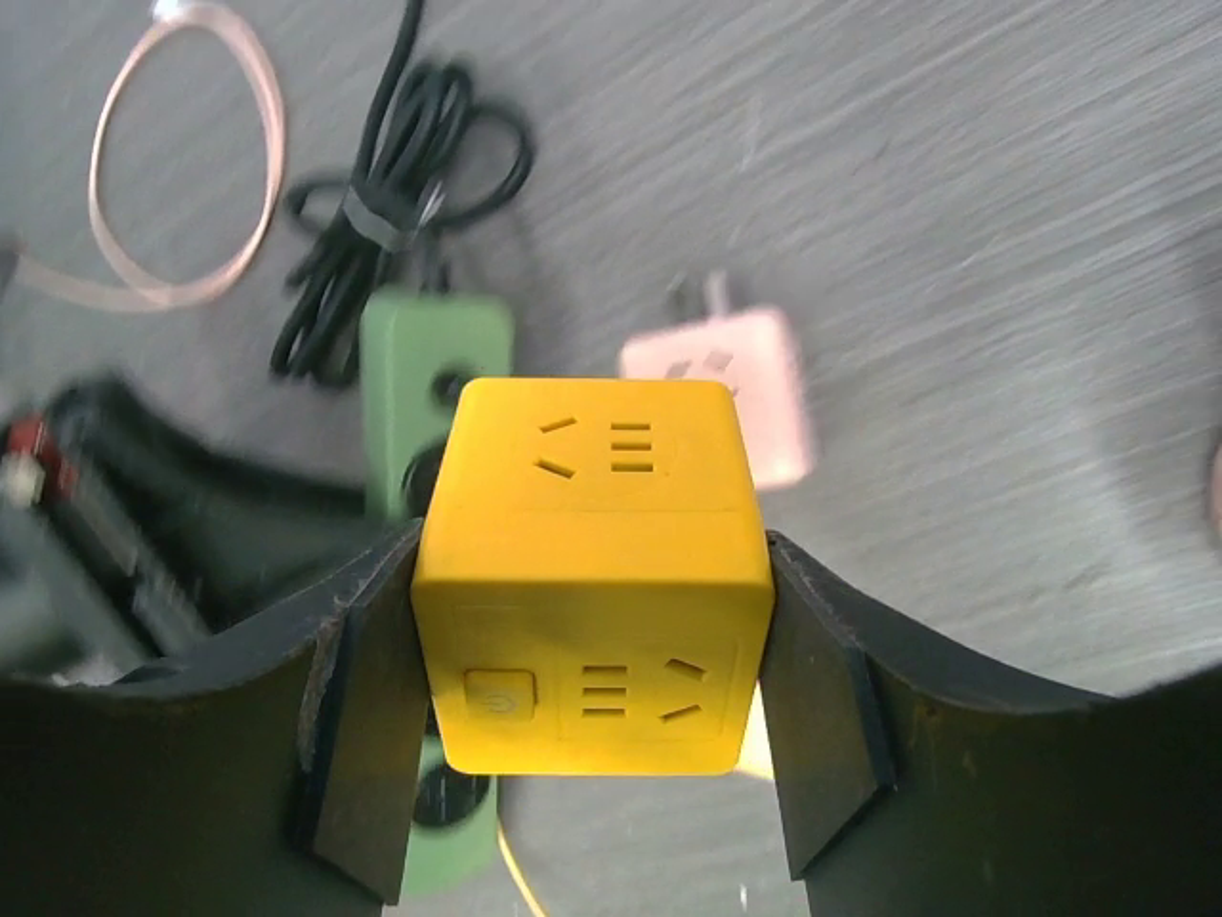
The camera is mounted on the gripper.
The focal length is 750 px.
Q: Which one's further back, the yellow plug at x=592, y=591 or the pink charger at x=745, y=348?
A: The pink charger is farther.
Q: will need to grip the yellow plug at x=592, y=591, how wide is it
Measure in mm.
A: Something like 57 mm.
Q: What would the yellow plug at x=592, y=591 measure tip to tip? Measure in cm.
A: It measures roughly 8.0 cm.
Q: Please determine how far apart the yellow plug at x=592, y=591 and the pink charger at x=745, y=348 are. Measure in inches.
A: Straight line: 5.5 in.
